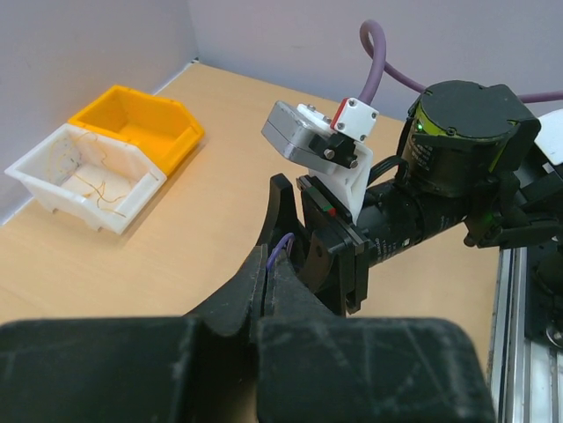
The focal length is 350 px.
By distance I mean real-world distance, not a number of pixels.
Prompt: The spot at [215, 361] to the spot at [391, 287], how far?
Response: 46 cm

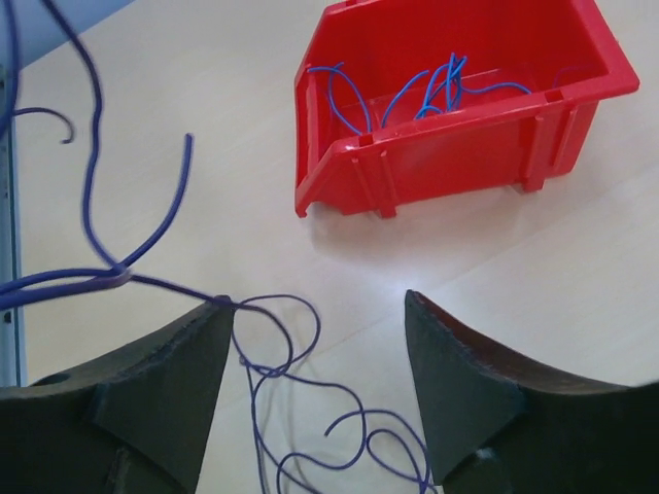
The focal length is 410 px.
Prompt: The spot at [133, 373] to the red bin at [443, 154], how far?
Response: 19 cm

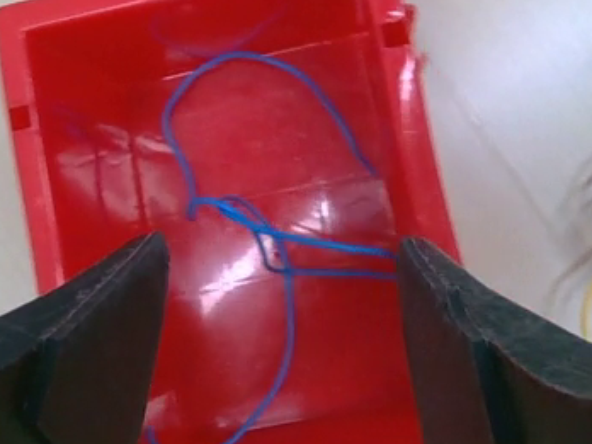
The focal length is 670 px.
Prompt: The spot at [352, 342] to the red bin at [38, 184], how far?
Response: 13 cm

